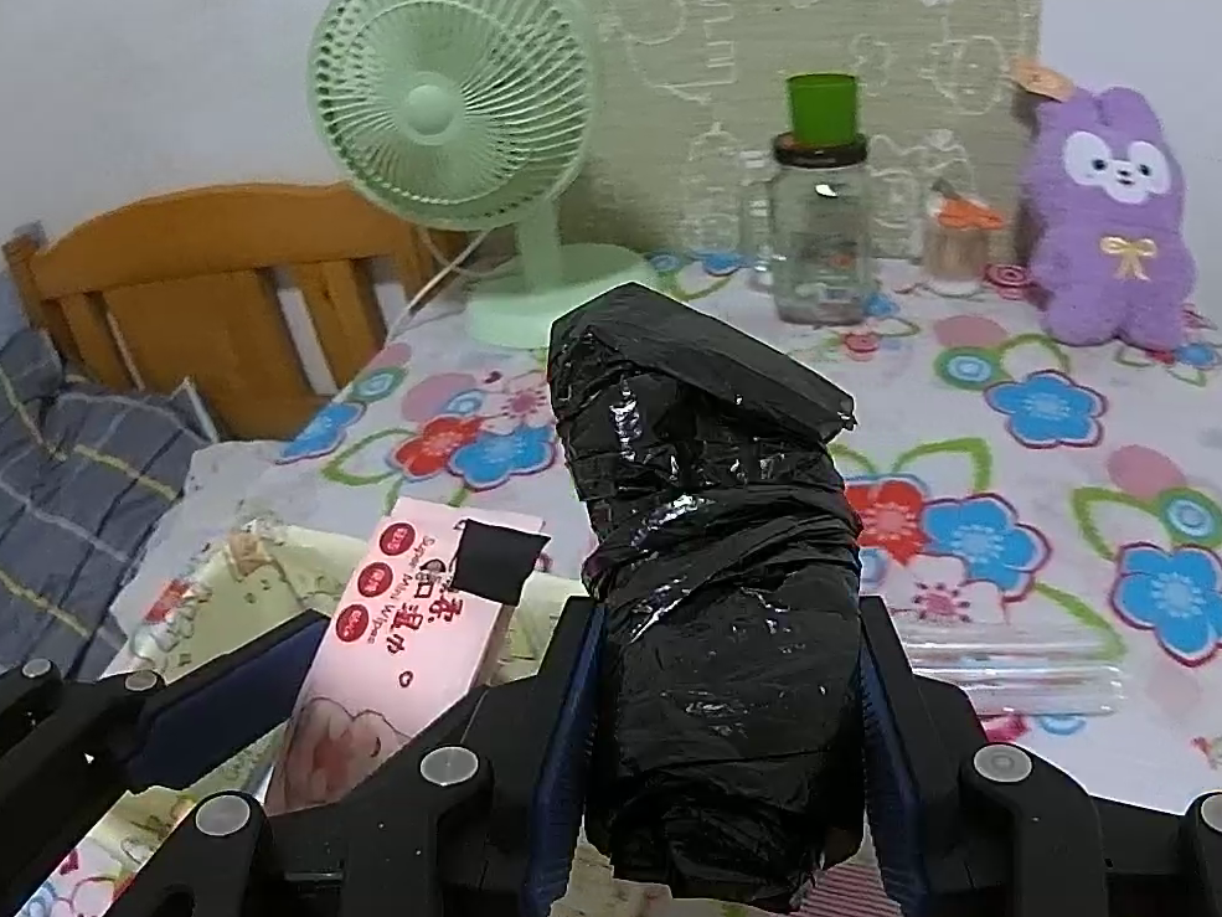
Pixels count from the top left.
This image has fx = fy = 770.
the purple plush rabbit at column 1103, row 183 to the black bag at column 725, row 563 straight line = 21.1 in
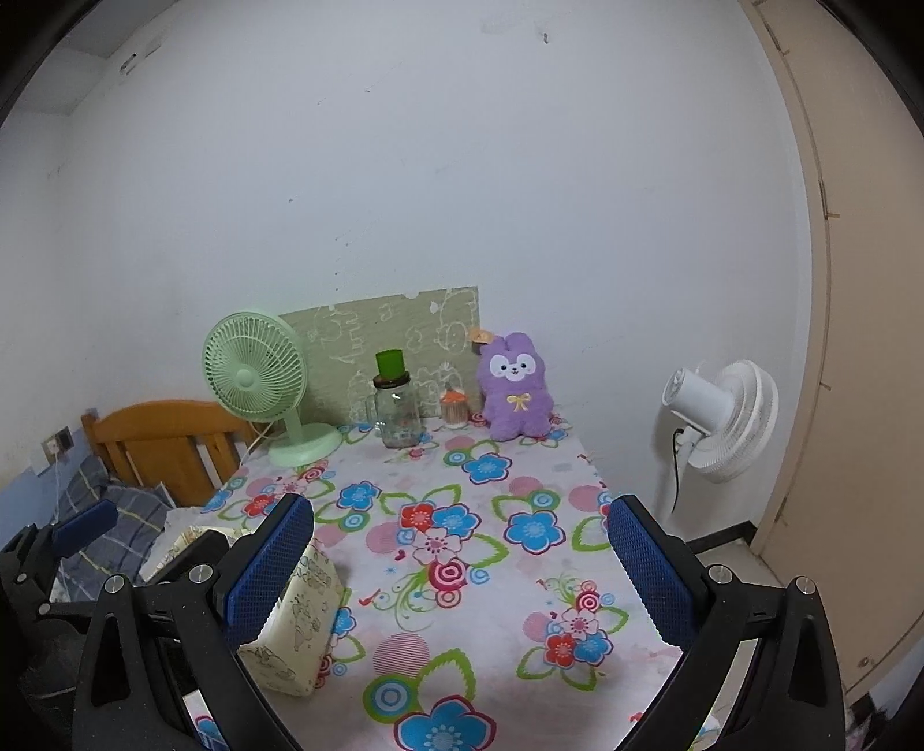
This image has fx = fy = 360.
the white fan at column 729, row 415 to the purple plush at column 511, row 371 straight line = 19.4 in
